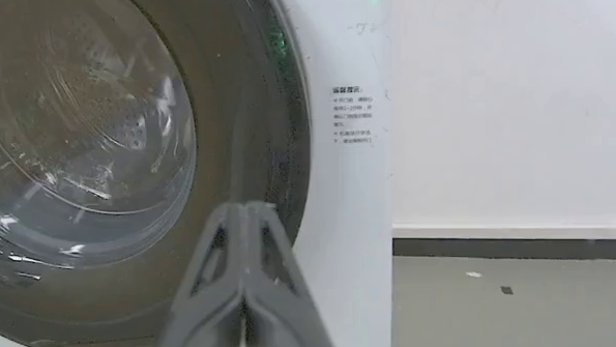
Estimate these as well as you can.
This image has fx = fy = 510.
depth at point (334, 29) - 37.8cm
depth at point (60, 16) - 43.2cm
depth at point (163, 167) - 49.3cm
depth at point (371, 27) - 37.5cm
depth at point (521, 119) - 90.2cm
